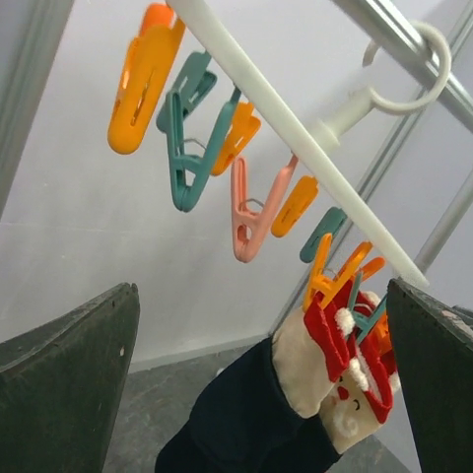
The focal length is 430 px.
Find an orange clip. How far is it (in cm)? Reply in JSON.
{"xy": [154, 46], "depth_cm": 18.7}
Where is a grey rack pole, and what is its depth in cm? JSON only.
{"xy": [24, 25], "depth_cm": 12.2}
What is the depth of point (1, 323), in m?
0.492
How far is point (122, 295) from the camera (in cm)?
13.2
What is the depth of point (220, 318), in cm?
82.5
